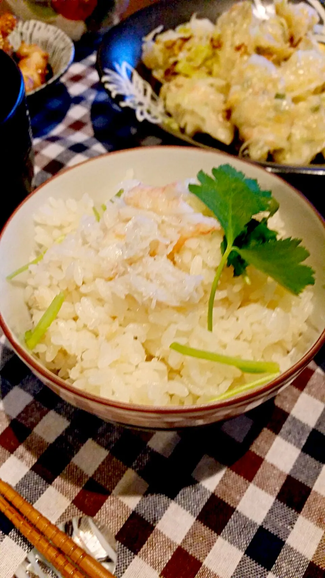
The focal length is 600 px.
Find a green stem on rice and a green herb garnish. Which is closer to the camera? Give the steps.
Green stem on rice: pixel (228, 360), depth ≈ 20.5 cm
Green herb garnish: pixel (250, 232), depth ≈ 22.6 cm
Compare the depths: 20.5 < 22.6
Closer: green stem on rice
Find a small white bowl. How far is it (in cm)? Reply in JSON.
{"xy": [47, 44], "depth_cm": 37.7}
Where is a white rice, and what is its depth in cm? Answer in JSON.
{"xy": [152, 305], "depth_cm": 21.0}
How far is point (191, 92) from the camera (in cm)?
32.7
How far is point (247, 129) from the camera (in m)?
0.312
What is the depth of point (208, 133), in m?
0.314
